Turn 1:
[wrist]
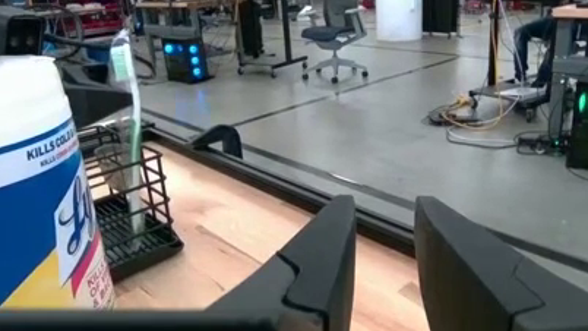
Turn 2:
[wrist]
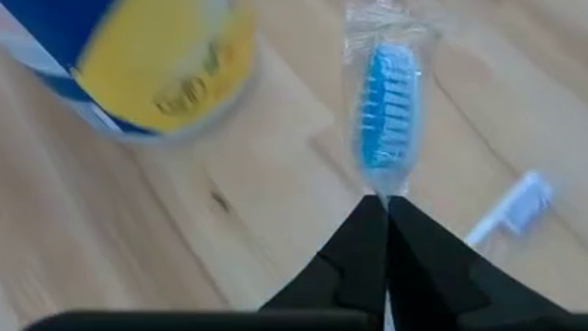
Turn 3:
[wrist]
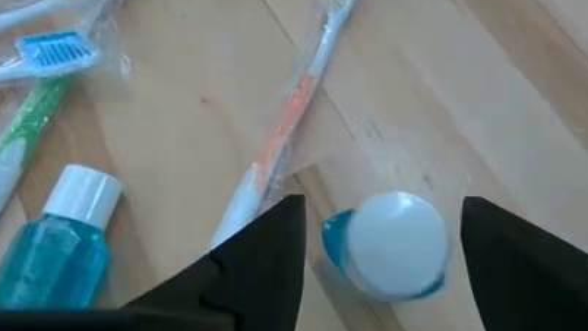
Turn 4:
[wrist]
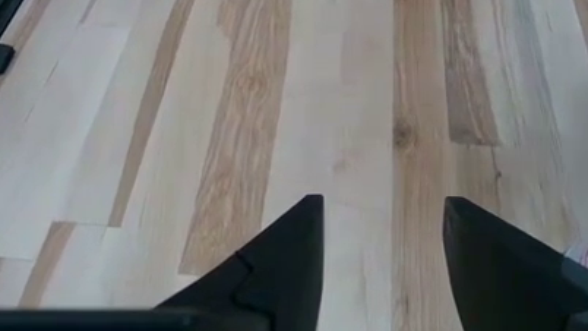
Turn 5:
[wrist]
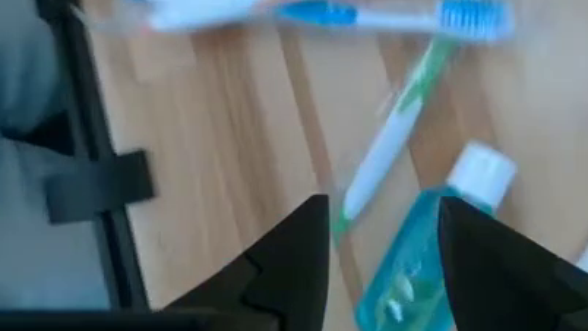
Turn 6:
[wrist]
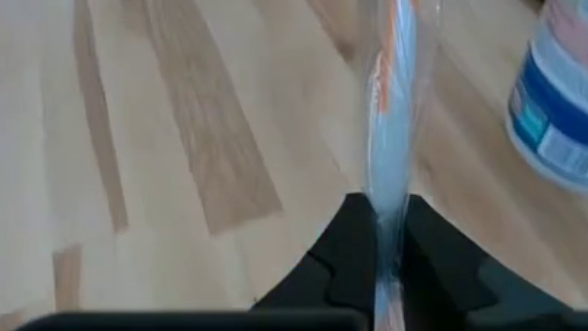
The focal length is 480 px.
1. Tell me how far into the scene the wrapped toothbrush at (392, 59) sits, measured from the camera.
0.09 m
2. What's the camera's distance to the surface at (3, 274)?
0.29 m
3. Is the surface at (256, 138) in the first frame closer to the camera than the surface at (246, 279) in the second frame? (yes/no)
no
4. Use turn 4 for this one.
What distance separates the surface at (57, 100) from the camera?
0.37 m
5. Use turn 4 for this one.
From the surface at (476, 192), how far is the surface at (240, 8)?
0.25 m
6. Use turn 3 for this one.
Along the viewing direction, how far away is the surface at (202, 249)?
0.19 m
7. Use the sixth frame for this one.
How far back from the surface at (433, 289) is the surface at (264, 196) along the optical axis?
0.23 m
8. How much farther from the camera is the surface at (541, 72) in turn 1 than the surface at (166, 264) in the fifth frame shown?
3.32 m
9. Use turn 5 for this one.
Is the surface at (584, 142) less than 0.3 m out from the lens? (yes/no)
yes
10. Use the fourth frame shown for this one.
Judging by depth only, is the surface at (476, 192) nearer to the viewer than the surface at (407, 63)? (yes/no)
yes
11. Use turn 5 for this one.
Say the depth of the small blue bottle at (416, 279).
0.19 m
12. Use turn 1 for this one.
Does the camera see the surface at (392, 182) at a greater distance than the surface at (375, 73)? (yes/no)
no
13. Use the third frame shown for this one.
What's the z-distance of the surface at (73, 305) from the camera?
0.18 m
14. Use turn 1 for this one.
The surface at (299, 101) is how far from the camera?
4.29 m
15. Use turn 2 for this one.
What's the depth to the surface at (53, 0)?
0.15 m
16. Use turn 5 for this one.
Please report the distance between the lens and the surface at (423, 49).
0.20 m
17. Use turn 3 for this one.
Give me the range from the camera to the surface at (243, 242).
0.08 m
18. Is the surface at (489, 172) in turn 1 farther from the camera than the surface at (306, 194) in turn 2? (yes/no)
yes
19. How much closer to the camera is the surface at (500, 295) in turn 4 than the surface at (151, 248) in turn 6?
0.21 m
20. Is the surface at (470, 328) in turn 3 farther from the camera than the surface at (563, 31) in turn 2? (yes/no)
no
